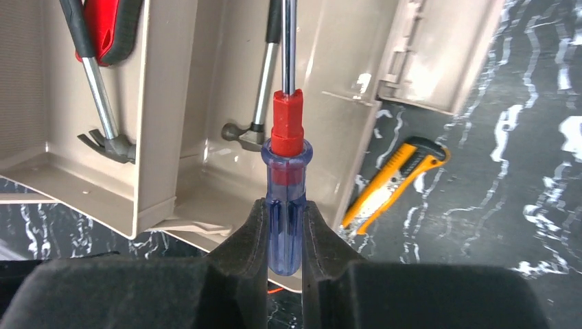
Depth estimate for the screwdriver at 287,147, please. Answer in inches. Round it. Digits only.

5

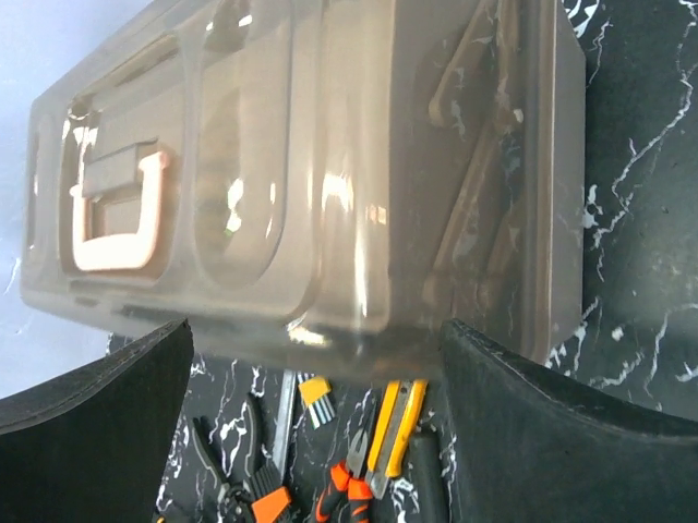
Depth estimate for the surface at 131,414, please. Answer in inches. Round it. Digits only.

4

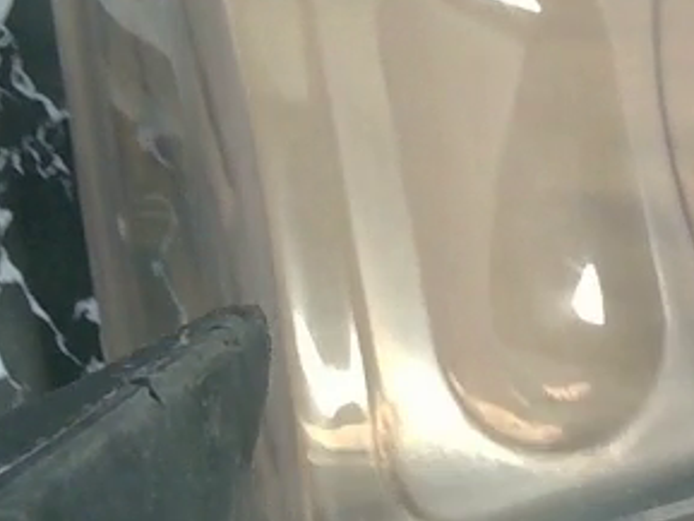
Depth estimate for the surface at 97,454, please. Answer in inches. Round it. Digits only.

4

